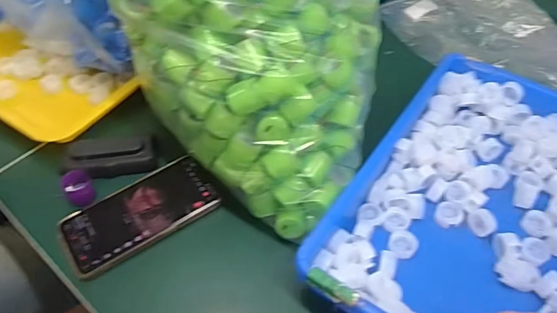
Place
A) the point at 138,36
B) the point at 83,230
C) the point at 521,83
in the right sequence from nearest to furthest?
the point at 138,36 → the point at 83,230 → the point at 521,83

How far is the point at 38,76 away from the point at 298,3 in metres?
0.42

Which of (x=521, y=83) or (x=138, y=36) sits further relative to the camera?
(x=521, y=83)

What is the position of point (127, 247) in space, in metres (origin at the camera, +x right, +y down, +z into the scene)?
(-0.153, 0.092, 0.445)

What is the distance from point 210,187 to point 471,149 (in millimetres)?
310

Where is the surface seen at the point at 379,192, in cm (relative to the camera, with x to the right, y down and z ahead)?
(10.9, 3.9, 48.0)

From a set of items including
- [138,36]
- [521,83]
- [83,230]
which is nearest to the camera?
[138,36]

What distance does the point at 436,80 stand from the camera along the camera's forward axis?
1.767 ft

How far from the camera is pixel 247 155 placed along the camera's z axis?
16.66 inches

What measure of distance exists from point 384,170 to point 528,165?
6.66 inches

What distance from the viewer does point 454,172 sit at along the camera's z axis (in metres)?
0.50

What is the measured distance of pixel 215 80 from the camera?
397 mm

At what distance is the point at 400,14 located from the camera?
2.361 feet

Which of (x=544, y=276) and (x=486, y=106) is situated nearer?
(x=544, y=276)

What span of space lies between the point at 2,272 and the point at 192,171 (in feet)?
1.02

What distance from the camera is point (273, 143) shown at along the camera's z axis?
41.1 centimetres

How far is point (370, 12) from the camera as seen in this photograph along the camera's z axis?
1.518 feet

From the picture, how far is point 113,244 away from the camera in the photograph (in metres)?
0.45

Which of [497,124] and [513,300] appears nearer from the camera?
[513,300]

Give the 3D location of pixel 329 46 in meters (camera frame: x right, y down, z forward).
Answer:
(0.048, -0.105, 0.423)

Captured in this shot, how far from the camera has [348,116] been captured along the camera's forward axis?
436 millimetres

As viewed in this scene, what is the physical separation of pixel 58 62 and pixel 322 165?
1.337 ft

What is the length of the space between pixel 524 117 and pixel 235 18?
0.37m
